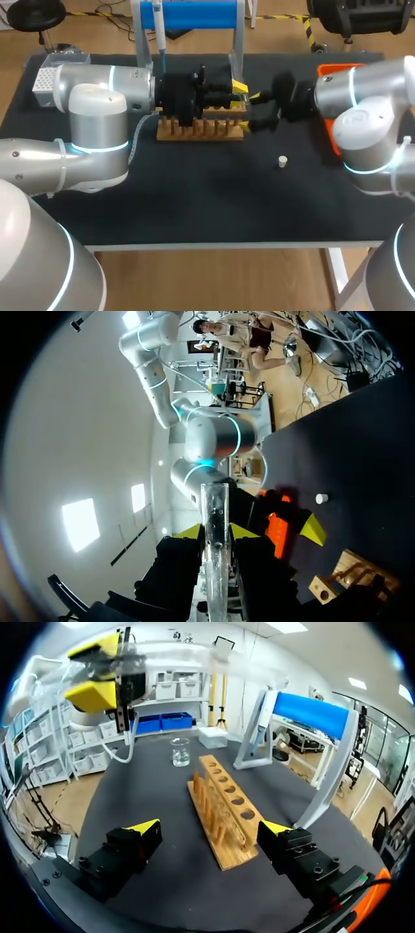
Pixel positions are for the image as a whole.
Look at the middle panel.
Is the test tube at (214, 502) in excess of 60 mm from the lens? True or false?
True.
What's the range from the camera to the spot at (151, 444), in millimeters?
Depth: 3606 mm.
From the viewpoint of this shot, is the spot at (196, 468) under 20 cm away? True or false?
False.
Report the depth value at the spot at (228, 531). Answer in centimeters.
Maybe 12.1 cm.
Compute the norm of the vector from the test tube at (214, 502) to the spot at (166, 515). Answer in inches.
About 203.3 in apart.
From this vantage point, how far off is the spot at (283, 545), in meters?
About 0.388 m.
